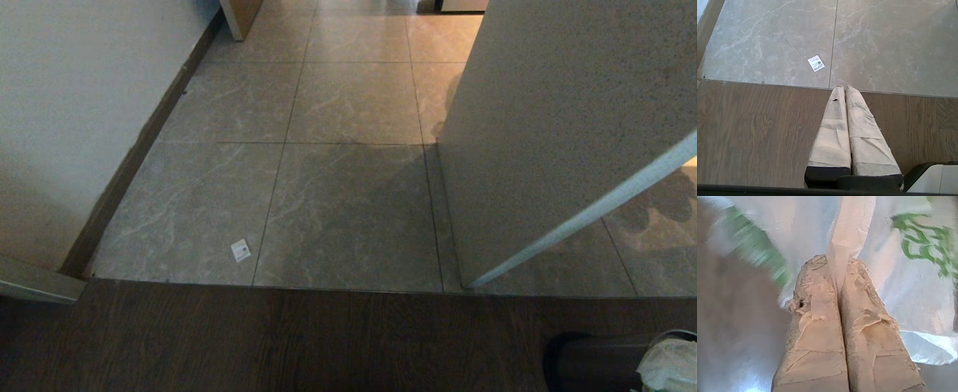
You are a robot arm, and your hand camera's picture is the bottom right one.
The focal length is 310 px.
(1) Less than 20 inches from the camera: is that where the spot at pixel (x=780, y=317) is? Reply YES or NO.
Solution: NO
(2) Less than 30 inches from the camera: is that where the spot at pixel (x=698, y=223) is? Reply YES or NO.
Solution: YES
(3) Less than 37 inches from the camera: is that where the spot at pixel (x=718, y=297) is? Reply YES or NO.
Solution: YES
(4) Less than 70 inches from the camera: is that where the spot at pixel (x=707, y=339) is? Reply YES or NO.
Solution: YES
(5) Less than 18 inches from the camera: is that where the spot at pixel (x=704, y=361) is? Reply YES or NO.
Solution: NO
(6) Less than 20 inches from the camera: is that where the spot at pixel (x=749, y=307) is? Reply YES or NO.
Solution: NO
